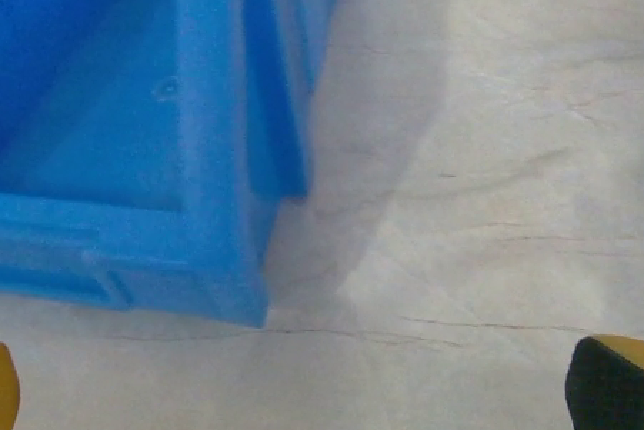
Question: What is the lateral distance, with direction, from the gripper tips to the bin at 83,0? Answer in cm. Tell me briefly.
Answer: 10.9 cm left or so.

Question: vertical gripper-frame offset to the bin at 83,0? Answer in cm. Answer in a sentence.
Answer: Shift 1.7 cm up to line up.

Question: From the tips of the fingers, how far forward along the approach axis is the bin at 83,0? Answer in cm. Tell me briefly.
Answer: 23.3 cm more.

